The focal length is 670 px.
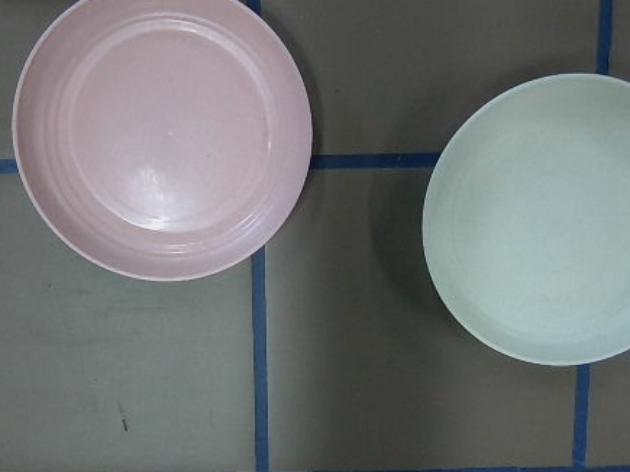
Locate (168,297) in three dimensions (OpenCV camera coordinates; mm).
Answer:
(-108, 45, 493)

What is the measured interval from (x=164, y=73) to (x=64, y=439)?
28.4 cm

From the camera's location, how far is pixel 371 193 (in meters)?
0.49

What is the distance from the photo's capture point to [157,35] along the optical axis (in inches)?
18.13

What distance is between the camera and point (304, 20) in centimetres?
47.0

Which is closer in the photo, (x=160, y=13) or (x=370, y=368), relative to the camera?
(x=160, y=13)

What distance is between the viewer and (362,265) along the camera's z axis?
1.618 feet

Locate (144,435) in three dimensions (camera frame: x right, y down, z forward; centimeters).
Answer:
(-13.0, 15.2, 50.5)

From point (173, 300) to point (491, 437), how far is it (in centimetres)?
26.3

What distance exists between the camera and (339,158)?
0.48 meters

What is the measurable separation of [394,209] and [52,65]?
0.26 meters

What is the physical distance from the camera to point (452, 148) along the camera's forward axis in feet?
1.50

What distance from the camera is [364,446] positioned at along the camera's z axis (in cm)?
51.1

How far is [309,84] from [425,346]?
0.688 ft

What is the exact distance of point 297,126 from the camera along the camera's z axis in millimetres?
464

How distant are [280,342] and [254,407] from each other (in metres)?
0.06

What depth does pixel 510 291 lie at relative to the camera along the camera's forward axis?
49.0 centimetres

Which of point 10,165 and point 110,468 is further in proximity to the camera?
point 110,468

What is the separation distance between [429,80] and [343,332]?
0.19 meters

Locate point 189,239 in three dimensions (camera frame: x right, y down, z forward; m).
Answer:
(-0.090, 0.003, 0.479)

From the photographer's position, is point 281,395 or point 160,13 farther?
point 281,395
